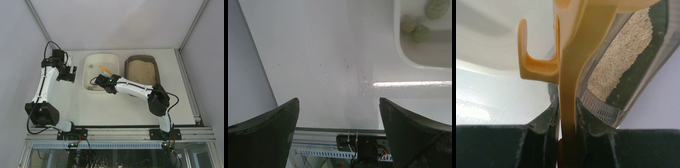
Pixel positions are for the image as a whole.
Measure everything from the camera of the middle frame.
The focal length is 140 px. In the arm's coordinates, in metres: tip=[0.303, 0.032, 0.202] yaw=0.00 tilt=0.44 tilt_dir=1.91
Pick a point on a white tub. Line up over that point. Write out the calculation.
White tub: at (403, 57)
Where the gripper would land: (352, 56)
Error right in the image ≈ 0.089 m
Error up in the image ≈ 0.021 m
Image right, in the arm's axes = (cos(yaw), sin(yaw)) = (cos(0.00), sin(0.00)) = (1.000, 0.000)
Image up, in the arm's axes = (-sin(yaw), cos(yaw)) = (0.000, 1.000)
Move = error right × image right + error up × image up = 0.089 × (1.000, 0.000) + 0.021 × (0.000, 1.000) = (0.089, 0.021) m
Target = tip + move = (0.303, 0.032) + (0.089, 0.021) = (0.392, 0.053) m
Distance to move = √(0.089² + 0.021²) = 0.091 m
Already lined up (within 0.02 m)? 0.091 ≥ 0.02, so no
